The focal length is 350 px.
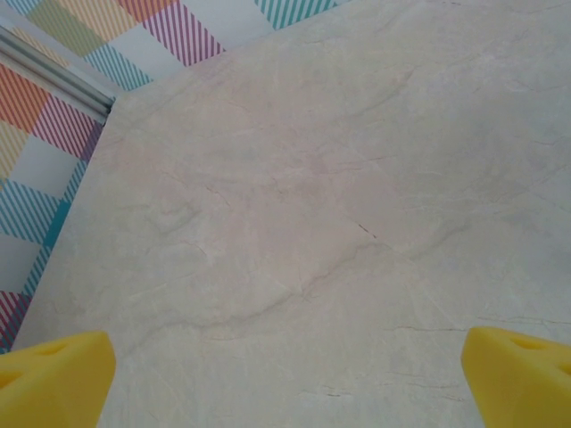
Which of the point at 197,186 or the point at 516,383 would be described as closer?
the point at 516,383

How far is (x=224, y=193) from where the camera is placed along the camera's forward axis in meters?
0.363

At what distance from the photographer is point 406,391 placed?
204mm

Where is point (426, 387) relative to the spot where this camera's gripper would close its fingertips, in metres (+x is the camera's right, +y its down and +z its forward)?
(0.081, 0.064, 0.106)

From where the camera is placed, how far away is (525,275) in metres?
0.192

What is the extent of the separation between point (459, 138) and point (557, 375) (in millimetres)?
210

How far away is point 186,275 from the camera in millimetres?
349

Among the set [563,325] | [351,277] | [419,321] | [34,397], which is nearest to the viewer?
[34,397]

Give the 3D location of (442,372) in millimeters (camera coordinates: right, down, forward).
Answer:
(92, 89, 197)

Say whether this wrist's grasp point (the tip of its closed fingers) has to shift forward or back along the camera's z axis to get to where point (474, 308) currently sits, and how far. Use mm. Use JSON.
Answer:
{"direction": "forward", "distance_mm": 107}

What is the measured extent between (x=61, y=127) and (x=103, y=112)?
84 millimetres

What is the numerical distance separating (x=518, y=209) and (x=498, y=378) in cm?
16.2

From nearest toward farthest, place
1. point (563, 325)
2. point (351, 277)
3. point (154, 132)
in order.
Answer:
point (563, 325) < point (351, 277) < point (154, 132)

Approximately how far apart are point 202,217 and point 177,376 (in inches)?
6.06

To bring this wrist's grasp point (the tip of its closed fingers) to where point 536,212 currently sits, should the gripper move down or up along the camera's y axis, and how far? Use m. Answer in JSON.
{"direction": "up", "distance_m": 0.037}

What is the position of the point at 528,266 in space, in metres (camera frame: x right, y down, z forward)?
(0.137, 0.028, 0.193)

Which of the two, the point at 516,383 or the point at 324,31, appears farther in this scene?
the point at 324,31

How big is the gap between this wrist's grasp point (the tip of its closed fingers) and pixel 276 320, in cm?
18.4

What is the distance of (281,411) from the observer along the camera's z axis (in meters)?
0.242

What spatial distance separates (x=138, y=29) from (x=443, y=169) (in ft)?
1.523

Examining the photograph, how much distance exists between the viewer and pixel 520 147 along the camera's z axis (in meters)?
0.218

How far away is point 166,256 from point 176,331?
0.086m

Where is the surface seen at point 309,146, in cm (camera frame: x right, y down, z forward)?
(2.5, -6.3, 32.1)

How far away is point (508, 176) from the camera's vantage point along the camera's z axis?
0.215 metres

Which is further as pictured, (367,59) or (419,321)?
(367,59)

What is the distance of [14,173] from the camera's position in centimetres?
58.6

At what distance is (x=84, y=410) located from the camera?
8.2 centimetres
